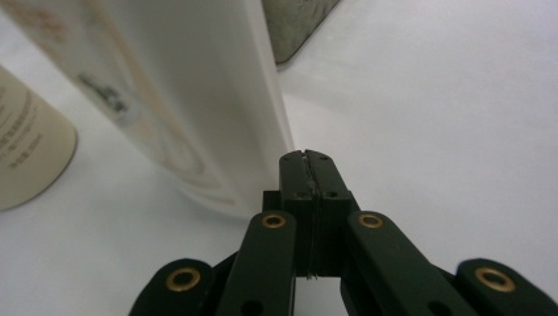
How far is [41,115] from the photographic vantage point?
0.176 m

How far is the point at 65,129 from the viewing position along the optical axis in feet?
0.638

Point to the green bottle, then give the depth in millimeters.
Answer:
(25, 152), 165 millimeters

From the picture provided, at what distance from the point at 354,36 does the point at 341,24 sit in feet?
0.059

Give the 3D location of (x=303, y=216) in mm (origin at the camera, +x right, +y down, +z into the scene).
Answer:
(7, 16, 76)

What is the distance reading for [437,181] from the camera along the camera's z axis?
5.85 inches

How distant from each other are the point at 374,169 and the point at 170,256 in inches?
4.69

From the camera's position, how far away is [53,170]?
182mm

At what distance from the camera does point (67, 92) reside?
0.772 feet

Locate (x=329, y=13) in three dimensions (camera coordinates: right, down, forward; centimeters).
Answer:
(4.2, -11.7, 23.3)

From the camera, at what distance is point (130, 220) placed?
16.4 centimetres

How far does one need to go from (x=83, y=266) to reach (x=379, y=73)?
213 mm

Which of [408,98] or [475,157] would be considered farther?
[408,98]

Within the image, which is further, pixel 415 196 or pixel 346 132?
pixel 346 132

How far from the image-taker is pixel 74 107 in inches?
8.82

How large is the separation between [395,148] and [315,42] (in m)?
0.106

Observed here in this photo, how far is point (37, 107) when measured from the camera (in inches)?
6.91

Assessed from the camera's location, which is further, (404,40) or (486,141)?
(404,40)
